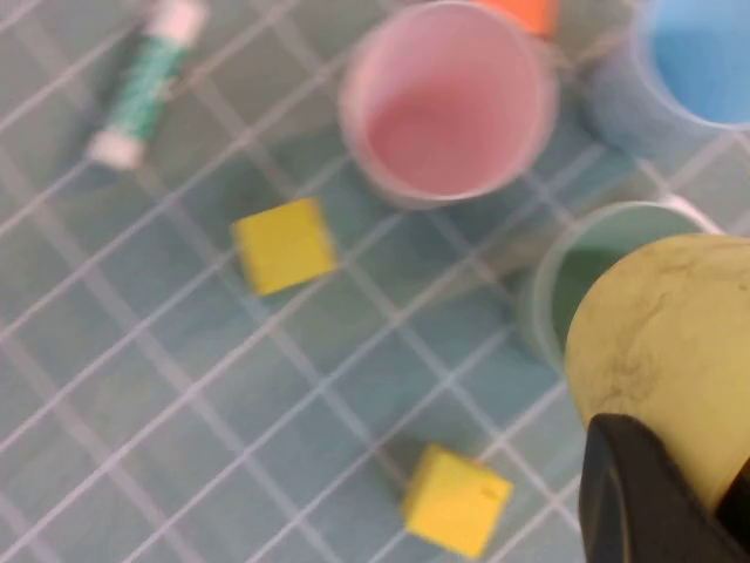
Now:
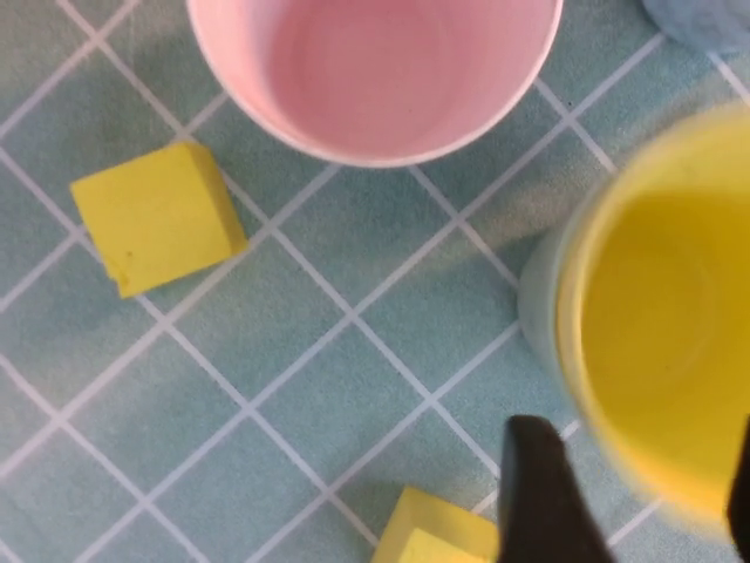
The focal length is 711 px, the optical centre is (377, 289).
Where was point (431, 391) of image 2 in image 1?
[448, 374]
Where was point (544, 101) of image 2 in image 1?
[525, 180]
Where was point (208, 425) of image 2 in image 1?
[294, 396]
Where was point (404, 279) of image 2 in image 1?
[432, 297]
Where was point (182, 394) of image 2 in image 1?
[277, 374]
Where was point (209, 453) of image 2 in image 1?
[294, 416]
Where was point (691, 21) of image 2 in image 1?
[619, 133]
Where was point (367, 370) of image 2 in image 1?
[406, 359]
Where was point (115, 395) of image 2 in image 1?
[231, 373]
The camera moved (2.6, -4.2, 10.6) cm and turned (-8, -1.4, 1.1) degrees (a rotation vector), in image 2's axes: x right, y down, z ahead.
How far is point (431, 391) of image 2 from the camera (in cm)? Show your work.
In image 1: (448, 374)
Lens distortion: small
With the camera's turn undone = (448, 374) rotated by (8, 1.4, -1.1) degrees = (466, 273)
Parallax in y = 273 - 391 = -118 px
Pixels from centre = 273 - 289 = -16 px
Depth = (focal length * move down - pixels from centre * move ahead) / parallax = (711 * (-4.2) - (-16) * 10.6) / (-118) = (-2986.2 - (-169.6)) / (-118) = -2816.6 / (-118) = 23.9 cm
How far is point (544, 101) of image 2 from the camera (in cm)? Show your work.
In image 1: (525, 180)
Lens distortion: small
With the camera's turn undone = (525, 180) rotated by (8, 1.4, -1.1) degrees = (545, 71)
Parallax in y = 71 - 101 = -30 px
Pixels from centre = 71 - 289 = -218 px
Depth = (focal length * move down - pixels from centre * move ahead) / parallax = (711 * (-4.2) - (-218) * 10.6) / (-30) = (-2986.2 - (-2310.8)) / (-30) = -675.4 / (-30) = 22.5 cm
